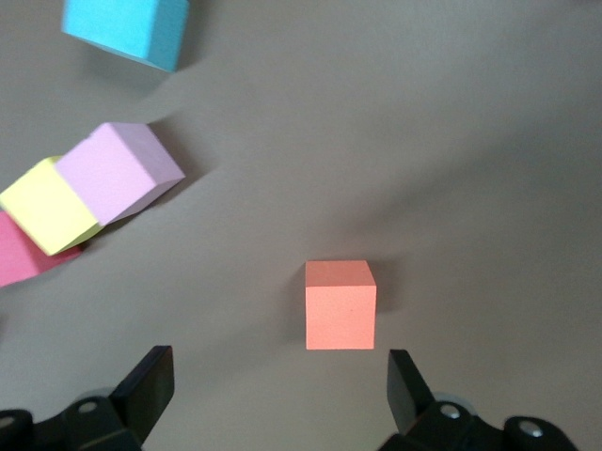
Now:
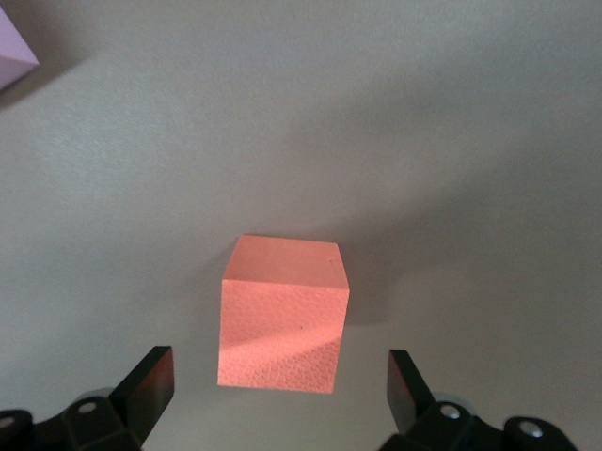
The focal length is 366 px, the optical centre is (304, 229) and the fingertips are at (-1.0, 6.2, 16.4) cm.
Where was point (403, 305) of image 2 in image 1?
[413, 295]
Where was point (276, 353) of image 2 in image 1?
[338, 326]
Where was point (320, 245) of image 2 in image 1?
[355, 263]
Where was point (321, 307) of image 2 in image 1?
[360, 297]
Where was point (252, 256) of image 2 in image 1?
[317, 273]
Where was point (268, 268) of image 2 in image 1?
[328, 278]
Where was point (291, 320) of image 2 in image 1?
[344, 306]
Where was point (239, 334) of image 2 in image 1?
[316, 317]
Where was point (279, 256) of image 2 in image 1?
[332, 271]
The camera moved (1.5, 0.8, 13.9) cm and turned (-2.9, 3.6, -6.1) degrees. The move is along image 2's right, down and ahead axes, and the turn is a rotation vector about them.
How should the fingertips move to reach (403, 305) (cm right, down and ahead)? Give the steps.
Match in image 1: (413, 295)
Lens distortion: small
With the camera's turn undone = (413, 295) rotated by (2.9, -3.6, 6.1) degrees = (381, 285)
Parallax in x = 381 - 403 = -22 px
Pixels from centre = 381 - 304 = 77 px
Depth = (focal length * move right - pixels from centre * move ahead) / parallax = (366 * 1.5 - 77 * 13.9) / (-22) = (549 - 1070.3) / (-22) = -521.3 / (-22) = 23.7 cm
Right of the camera = (x - centre x) * depth / focal length = (403 - 304) * 23.7 / 366 = 6.4 cm
Down from the camera = (y - centre y) * depth / focal length = (305 - 229) * 23.7 / 366 = 4.9 cm
From the fingertips = (right, down, depth) - fingertips = (6.4, 4.9, 23.7) - (-1.0, 6.2, 16.4) = (7.4, -1.3, 7.3) cm
If I closed now, would that point be between the fingertips? no
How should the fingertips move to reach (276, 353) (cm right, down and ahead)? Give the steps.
Match in image 1: (338, 326)
Lens distortion: small
With the camera's turn undone = (338, 326) rotated by (2.9, -3.6, 6.1) degrees = (305, 308)
Parallax in y = 308 - 353 = -45 px
Pixels from centre = 308 - 229 = 79 px
Depth = (focal length * move down - pixels from centre * move ahead) / parallax = (366 * 0.8 - 79 * 13.9) / (-45) = (292.8 - 1098.1) / (-45) = -805.3 / (-45) = 17.9 cm
Right of the camera = (x - centre x) * depth / focal length = (276 - 304) * 17.9 / 366 = -1.4 cm
Down from the camera = (y - centre y) * depth / focal length = (353 - 229) * 17.9 / 366 = 6.1 cm
From the fingertips = (right, down, depth) - fingertips = (-1.4, 6.1, 17.9) - (-1.0, 6.2, 16.4) = (-0.4, -0.1, 1.5) cm
If I closed now, would that point be between the fingertips? maybe
